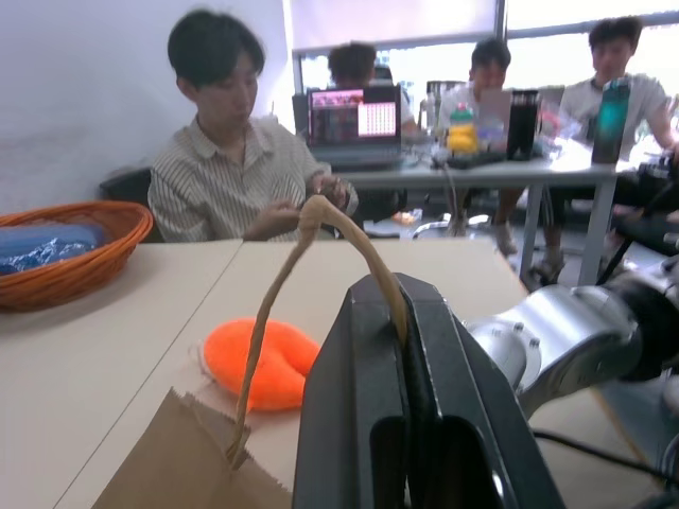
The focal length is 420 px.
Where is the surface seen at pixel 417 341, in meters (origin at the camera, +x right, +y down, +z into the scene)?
(0.013, 0.014, 0.069)

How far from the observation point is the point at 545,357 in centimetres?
23.1

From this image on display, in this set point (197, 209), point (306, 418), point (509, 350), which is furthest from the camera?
point (197, 209)

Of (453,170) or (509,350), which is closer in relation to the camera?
(509,350)

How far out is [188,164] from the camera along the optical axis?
0.90 meters

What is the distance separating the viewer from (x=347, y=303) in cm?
7.8

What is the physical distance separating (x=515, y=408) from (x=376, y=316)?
0.03m

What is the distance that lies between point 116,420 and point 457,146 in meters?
1.20

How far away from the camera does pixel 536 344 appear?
240mm

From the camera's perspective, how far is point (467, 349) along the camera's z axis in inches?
2.64

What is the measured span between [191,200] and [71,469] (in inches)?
26.01

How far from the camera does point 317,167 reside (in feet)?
3.48

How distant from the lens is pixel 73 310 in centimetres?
53.4

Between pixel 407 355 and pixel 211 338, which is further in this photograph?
pixel 211 338

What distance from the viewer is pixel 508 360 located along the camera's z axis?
0.738 feet

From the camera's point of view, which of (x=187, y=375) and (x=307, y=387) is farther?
(x=187, y=375)

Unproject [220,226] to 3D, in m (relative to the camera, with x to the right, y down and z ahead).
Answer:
(-0.266, -0.070, 0.944)

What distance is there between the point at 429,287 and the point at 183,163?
917 millimetres

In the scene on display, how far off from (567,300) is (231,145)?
0.82 metres

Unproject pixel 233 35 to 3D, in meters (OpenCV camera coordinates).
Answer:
(-0.209, -0.446, 0.835)

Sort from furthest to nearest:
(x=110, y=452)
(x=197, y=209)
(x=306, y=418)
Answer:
(x=197, y=209), (x=110, y=452), (x=306, y=418)

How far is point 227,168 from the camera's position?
92.8cm
